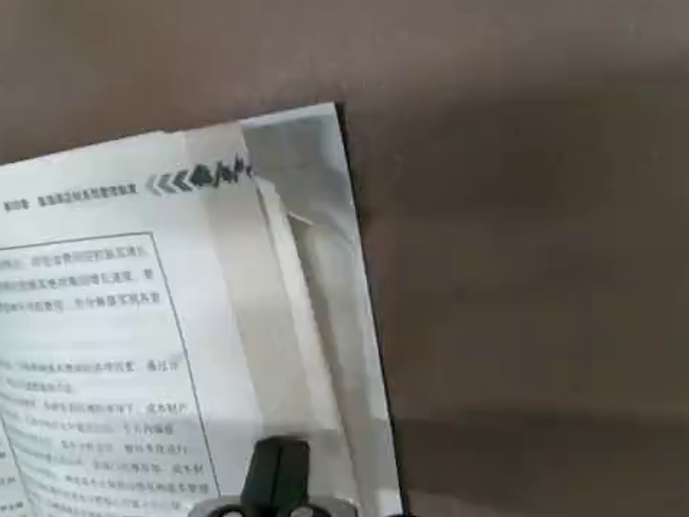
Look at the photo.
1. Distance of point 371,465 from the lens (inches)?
6.2 in, roughly.
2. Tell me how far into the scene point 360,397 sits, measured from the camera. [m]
It's roughly 0.153 m from the lens.
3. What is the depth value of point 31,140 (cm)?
The depth is 20.2 cm.
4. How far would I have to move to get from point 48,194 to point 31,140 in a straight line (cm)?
Estimated: 6.2 cm.
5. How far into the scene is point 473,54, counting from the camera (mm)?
It's about 121 mm away.
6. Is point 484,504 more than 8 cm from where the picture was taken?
yes
